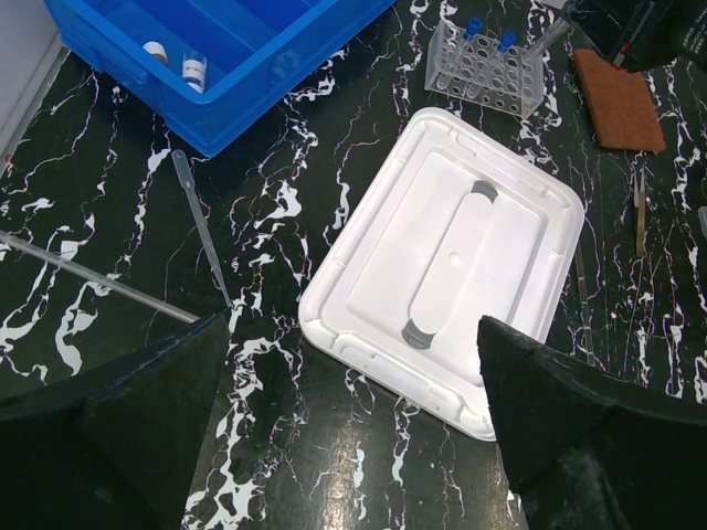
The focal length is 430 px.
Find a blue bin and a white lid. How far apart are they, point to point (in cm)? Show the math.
Blue bin: at (291, 28), depth ≈ 37.1 cm
White lid: at (440, 248), depth ≈ 42.8 cm
Difference across the image ≈ 23.6 cm
Depth difference = 42.8 - 37.1 = 5.7 cm
Straight-line distance = sqrt(difference across the image^2 + depth difference^2) = sqrt(23.6^2 + 5.7^2) = 24.3 cm
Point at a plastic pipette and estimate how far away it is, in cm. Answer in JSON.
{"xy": [185, 176], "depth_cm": 39.0}
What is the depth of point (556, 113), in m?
0.537
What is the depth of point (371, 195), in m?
0.418
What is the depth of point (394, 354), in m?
0.378
